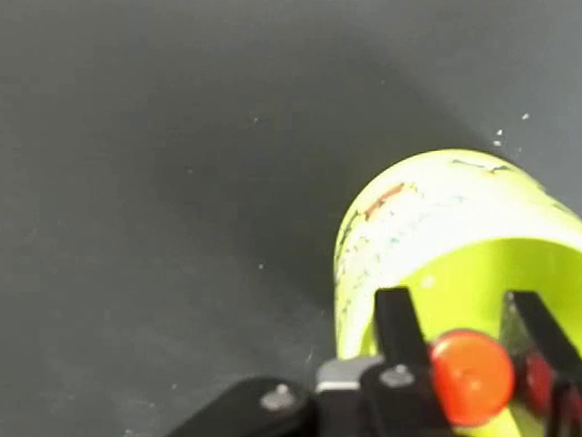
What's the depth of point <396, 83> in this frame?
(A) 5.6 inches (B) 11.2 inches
B
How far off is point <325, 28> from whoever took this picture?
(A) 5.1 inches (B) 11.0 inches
B
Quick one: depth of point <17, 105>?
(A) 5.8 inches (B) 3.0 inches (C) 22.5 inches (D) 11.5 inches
D
